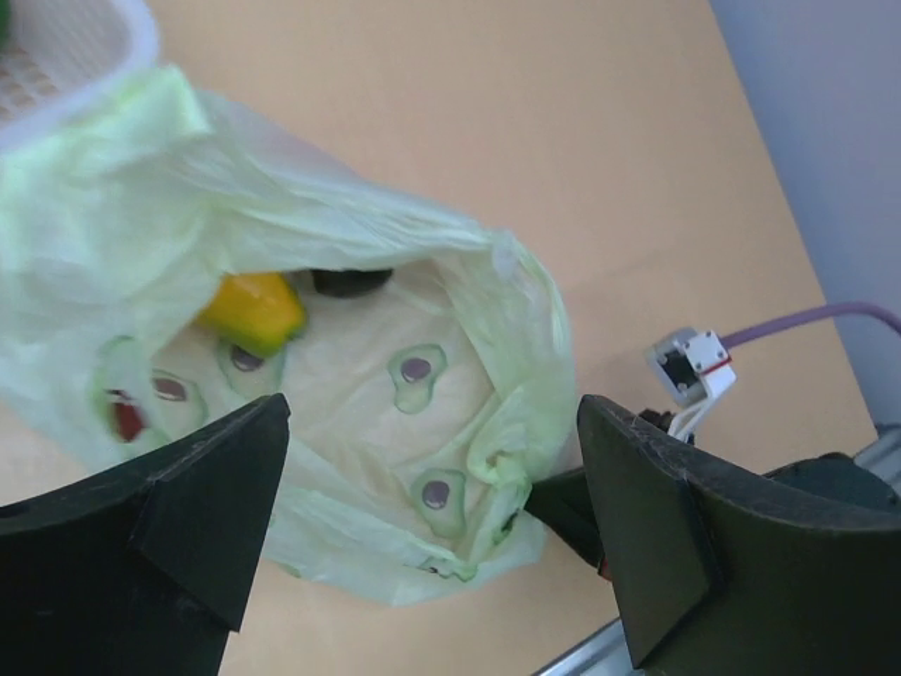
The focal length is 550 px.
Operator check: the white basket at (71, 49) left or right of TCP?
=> left
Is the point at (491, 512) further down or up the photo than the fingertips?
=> down
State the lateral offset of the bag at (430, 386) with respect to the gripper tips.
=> 1.2cm to the left
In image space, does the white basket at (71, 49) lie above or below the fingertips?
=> above
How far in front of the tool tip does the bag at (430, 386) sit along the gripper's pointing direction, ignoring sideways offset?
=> 15.3cm
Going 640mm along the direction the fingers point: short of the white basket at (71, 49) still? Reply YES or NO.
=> NO
